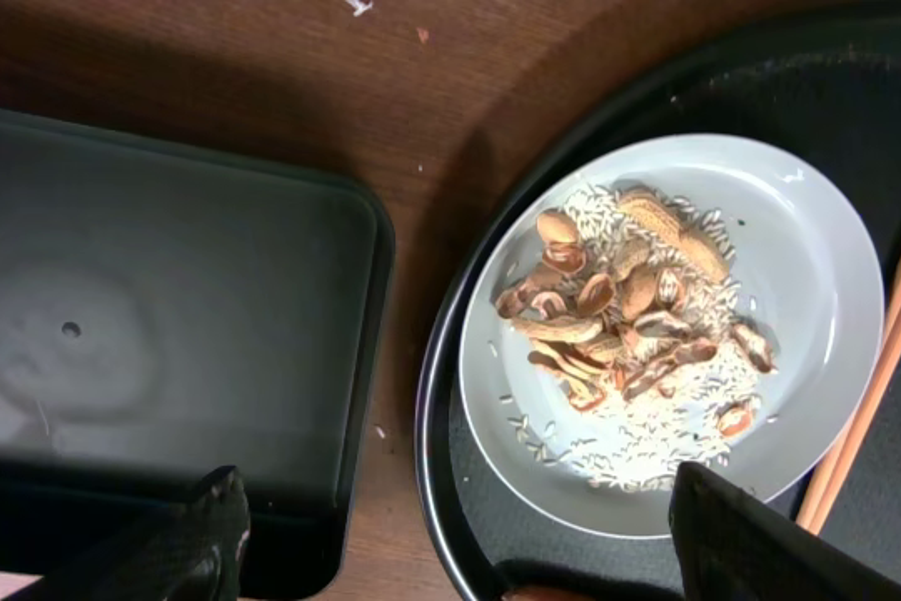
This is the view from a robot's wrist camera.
- Suppose a robot must pull the flat black tray at [130, 336], not push it, so it lines up with the image centre. Which side of the flat black tray at [130, 336] should the gripper hold, left or right?
- Right
- To shove the flat black tray at [130, 336] toward the middle of the image, which side of it do you press on, left or right?
- Left
